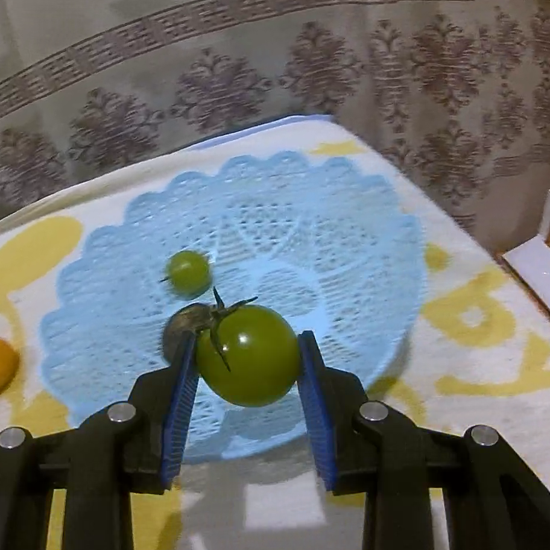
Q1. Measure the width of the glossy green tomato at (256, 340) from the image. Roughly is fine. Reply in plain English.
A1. The width of the glossy green tomato at (256, 340) is 3 centimetres.

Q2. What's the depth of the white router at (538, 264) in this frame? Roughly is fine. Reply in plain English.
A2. Looking through the camera, the white router at (538, 264) is about 69 centimetres away.

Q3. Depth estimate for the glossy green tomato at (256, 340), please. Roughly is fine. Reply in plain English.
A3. The estimated depth of the glossy green tomato at (256, 340) from the camera is 11 centimetres.

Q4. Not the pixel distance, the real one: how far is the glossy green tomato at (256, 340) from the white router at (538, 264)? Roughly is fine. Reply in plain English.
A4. The actual distance between the glossy green tomato at (256, 340) and the white router at (538, 264) is close to 91 centimetres.

